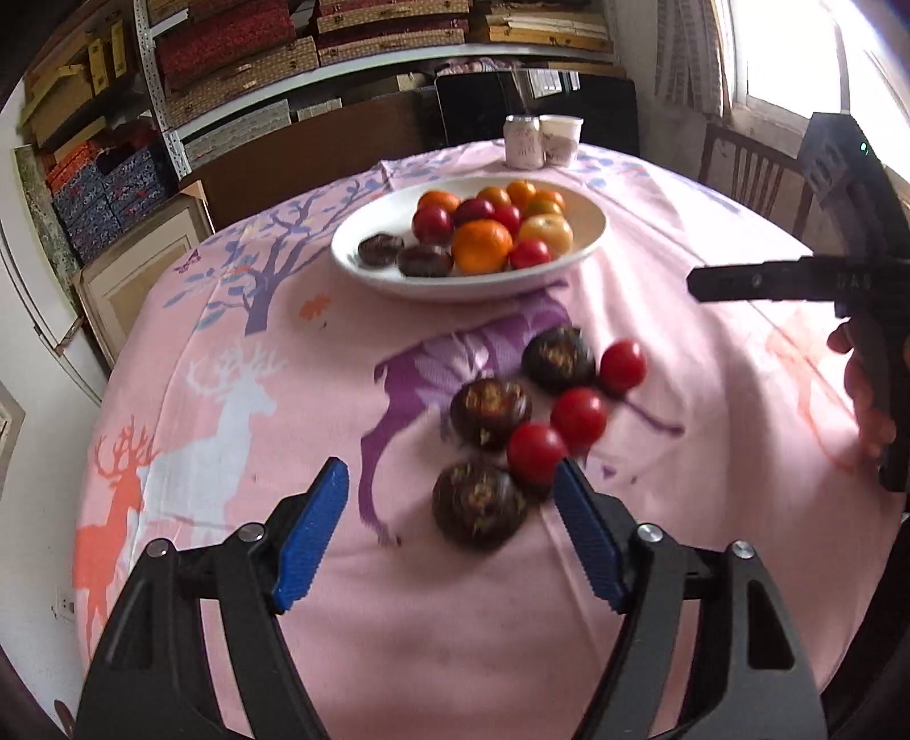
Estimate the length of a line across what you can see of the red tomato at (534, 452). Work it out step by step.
Actual span: about 2.7 cm
Endpoints: (519, 479), (550, 427)
Span in pixels = sqrt((550 - 519)^2 + (479 - 427)^2) = 61 px
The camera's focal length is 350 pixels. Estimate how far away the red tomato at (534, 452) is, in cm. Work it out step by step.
Depth = focal length * actual span / span in pixels = 350 * 2.7 / 61 = 15.5 cm
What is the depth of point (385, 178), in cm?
52.5
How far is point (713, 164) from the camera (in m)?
0.629
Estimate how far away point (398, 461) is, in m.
0.180
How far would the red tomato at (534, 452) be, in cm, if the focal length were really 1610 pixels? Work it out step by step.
Depth = focal length * actual span / span in pixels = 1610 * 2.7 / 61 = 71.3 cm
